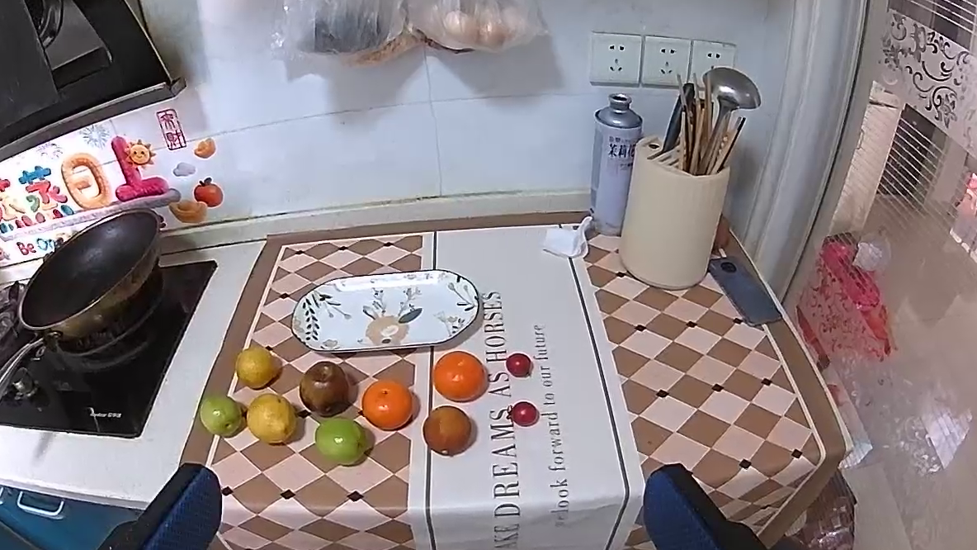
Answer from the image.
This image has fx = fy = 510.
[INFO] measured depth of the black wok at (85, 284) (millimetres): 803
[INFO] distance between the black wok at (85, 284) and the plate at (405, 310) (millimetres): 621
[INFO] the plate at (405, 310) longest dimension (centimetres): 28.0
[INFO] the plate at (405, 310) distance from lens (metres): 0.764
